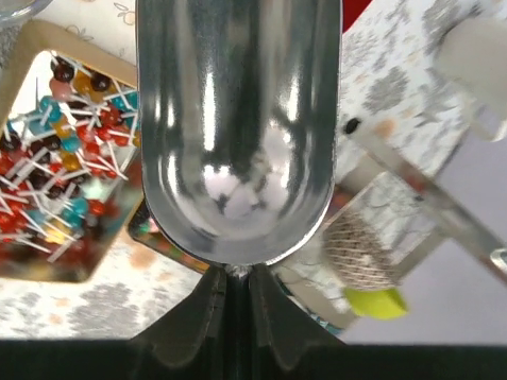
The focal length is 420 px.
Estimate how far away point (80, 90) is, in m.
0.303
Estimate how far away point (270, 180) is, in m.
0.120
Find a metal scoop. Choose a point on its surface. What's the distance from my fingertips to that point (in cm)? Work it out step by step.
Where the fingertips would meet: pixel (239, 268), depth ~ 14.9 cm
Metal scoop: pixel (239, 30), depth ~ 10.9 cm
Ahead = object depth - fingertip depth = 10.9 - 14.9 = -4.0 cm
Right of the fingertips ~ 0.0 cm
Down from the fingertips ~ -6.8 cm
Total distance = sqrt(ahead**2 + right**2 + down**2) = sqrt((-4.0)**2 + 0.0**2 + (-6.8)**2) = 7.9 cm
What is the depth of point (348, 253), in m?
0.465
